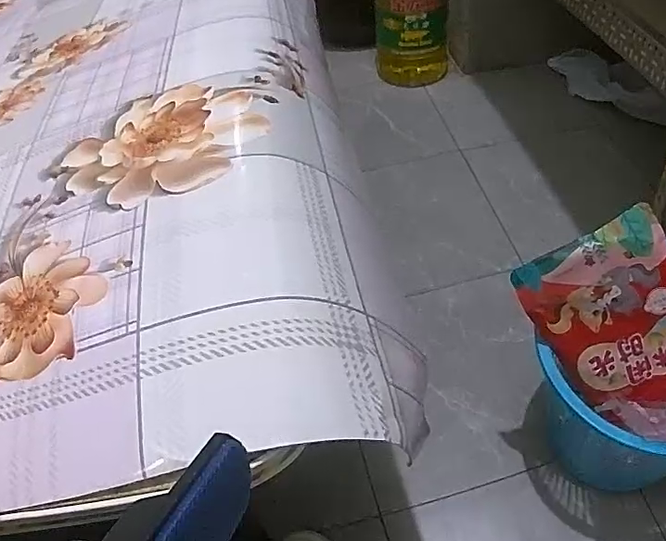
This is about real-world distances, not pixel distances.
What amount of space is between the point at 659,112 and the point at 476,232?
1.596ft

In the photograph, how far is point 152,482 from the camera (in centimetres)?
18.0

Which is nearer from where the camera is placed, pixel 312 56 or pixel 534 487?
pixel 312 56

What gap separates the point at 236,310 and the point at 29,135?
0.834 ft

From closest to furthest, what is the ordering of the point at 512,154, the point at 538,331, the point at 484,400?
the point at 538,331 → the point at 484,400 → the point at 512,154

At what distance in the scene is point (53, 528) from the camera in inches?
7.35

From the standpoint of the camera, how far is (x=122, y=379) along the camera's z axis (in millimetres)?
206

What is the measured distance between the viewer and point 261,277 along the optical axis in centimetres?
23.0

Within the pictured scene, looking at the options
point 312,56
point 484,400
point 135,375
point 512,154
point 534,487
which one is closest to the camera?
point 135,375

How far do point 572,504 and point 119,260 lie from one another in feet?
1.839

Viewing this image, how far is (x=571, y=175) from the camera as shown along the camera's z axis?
0.922 meters

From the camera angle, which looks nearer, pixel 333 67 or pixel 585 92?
pixel 585 92

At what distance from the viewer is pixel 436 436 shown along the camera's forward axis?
665 millimetres

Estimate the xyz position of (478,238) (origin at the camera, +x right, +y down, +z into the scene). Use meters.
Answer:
(0.222, -0.050, 0.859)

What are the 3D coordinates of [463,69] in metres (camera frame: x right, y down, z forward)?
(0.270, -0.442, 1.177)

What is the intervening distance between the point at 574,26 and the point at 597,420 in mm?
1005

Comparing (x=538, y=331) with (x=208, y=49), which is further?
(x=538, y=331)

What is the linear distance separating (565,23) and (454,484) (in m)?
0.994

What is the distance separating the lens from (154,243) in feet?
0.830

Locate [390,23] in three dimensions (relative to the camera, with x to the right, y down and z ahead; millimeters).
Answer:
(96, -503, 1089)

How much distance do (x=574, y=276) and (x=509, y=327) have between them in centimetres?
32.3

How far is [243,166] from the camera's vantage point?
280 millimetres

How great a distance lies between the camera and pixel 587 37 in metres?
1.122
